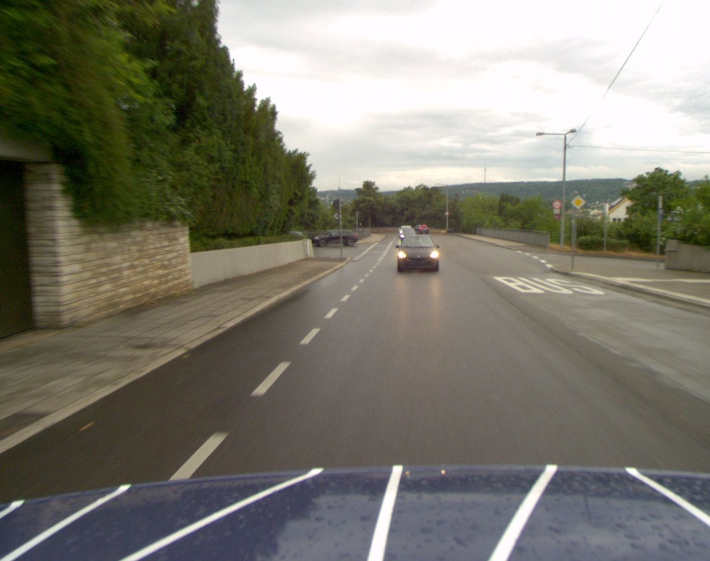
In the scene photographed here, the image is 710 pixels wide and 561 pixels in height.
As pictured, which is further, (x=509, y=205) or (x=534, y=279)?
(x=509, y=205)

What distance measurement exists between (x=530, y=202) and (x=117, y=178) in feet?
205

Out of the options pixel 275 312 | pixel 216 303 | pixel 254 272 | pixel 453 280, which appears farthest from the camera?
pixel 254 272

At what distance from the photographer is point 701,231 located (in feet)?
49.0

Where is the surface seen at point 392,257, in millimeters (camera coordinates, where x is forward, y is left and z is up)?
(28259, -2488, 1491)

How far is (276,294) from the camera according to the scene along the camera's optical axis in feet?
39.3

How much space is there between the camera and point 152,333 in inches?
316

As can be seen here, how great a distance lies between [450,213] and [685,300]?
6694 centimetres

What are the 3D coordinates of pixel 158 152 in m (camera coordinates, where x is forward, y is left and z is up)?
(10.74, 4.43, 2.96)

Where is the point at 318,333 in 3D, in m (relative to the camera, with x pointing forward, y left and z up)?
(7.90, 0.56, -0.87)

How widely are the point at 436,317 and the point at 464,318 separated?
548 millimetres

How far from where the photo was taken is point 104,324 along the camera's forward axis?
28.7 feet

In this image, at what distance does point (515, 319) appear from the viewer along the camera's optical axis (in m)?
8.43

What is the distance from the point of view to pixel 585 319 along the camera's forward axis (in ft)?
27.3

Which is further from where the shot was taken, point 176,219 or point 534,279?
point 534,279

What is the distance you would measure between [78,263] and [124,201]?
132 cm

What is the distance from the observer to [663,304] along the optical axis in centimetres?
986

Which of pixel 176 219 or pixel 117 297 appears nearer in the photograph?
pixel 117 297

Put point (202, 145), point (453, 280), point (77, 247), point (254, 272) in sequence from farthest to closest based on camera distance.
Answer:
point (254, 272), point (453, 280), point (202, 145), point (77, 247)

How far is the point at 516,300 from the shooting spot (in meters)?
10.7

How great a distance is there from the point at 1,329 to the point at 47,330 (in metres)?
0.60

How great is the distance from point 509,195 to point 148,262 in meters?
66.6

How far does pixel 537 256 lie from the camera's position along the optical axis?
27650mm
